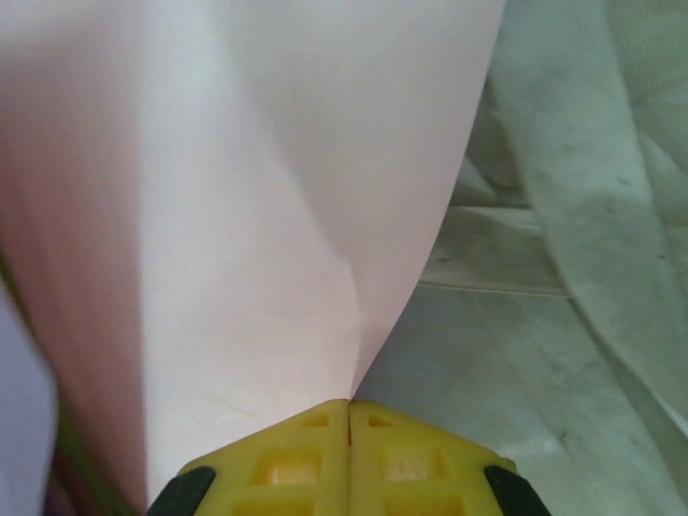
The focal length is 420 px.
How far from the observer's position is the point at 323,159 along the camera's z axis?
0.436 feet

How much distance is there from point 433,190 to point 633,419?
0.084m

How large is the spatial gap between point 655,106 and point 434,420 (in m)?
0.107

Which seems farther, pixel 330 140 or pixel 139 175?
pixel 139 175

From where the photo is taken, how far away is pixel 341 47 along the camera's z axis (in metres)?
0.123

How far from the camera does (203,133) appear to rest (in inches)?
5.75

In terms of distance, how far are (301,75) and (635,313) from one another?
114 millimetres

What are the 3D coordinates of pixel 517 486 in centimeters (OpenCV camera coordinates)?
(2.4, 3.1, 5.8)

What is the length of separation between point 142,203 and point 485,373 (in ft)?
0.451

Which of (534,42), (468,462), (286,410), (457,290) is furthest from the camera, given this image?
(286,410)

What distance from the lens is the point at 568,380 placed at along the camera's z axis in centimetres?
12.0

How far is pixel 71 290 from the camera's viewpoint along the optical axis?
18.2cm

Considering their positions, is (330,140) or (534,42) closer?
(534,42)

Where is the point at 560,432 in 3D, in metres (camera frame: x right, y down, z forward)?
(0.064, 0.050, 0.123)

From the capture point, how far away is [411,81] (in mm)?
119

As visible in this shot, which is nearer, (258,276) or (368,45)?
(368,45)

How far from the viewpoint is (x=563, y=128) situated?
10.4cm

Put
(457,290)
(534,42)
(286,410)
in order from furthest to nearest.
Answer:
(286,410) > (457,290) > (534,42)

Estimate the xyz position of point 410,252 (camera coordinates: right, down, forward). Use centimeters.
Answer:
(2.0, -0.3, 13.2)

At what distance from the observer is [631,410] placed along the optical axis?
11.4 centimetres

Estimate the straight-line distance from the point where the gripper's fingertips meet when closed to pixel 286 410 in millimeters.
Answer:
71

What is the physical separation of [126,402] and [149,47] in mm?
147

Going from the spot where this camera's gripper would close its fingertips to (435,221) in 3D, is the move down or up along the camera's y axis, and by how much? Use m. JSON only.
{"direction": "up", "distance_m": 0.048}

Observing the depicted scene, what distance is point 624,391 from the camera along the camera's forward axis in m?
0.114

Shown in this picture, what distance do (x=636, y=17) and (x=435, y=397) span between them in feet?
0.376

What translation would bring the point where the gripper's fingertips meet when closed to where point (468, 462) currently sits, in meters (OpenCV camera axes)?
(0.018, -0.005, -0.029)

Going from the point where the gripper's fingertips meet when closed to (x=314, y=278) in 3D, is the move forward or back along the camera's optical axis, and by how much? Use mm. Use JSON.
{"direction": "forward", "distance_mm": 49}
